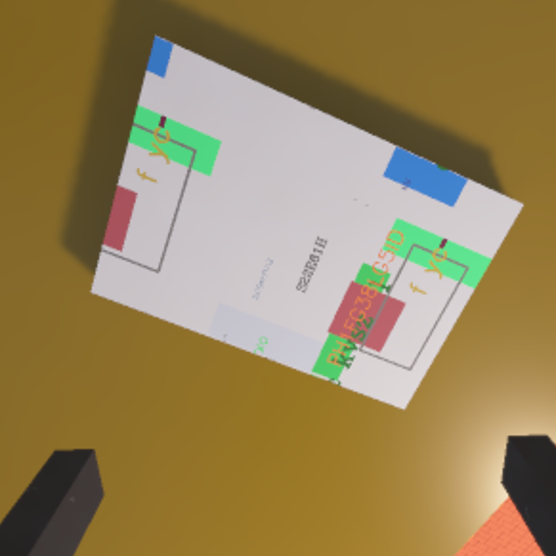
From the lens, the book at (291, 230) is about 33.6 cm away.
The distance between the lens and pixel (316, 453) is 41.0 cm.
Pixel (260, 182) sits 32.8 cm from the camera.
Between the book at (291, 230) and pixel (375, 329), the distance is 8.8 cm.
